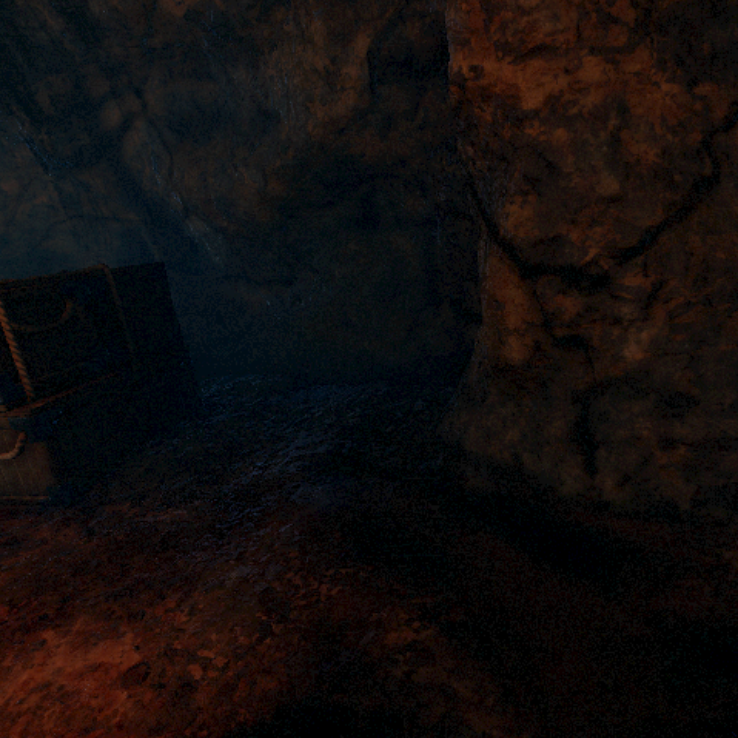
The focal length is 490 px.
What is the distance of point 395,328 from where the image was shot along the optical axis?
5637 millimetres

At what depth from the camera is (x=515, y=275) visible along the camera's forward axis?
9.27ft

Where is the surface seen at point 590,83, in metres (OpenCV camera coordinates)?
(1.08, -1.40, 2.58)

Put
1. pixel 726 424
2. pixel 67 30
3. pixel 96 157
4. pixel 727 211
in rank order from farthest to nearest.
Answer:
pixel 96 157
pixel 67 30
pixel 727 211
pixel 726 424

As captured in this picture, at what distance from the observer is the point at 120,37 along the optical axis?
19.5 ft

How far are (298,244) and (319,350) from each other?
1.39 m

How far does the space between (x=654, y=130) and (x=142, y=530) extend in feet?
12.0

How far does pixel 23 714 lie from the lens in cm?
178

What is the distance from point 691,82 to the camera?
262cm

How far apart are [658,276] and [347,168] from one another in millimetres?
3860

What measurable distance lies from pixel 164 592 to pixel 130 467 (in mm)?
1921

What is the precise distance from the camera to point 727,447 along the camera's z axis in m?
2.43

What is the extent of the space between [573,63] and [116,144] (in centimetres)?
666

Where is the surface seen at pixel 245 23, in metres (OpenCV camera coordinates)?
(-1.33, -3.64, 5.34)

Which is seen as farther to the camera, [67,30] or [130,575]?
[67,30]

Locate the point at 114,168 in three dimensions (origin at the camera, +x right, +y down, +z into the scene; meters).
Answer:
(-3.78, -2.94, 7.21)

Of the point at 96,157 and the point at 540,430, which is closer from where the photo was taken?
the point at 540,430

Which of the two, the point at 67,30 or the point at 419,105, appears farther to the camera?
the point at 67,30

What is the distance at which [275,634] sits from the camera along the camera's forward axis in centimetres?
202

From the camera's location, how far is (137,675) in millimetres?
1903

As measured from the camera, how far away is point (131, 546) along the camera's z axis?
2.93 metres

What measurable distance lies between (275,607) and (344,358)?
3.92 m

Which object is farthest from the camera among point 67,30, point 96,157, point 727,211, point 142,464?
point 96,157
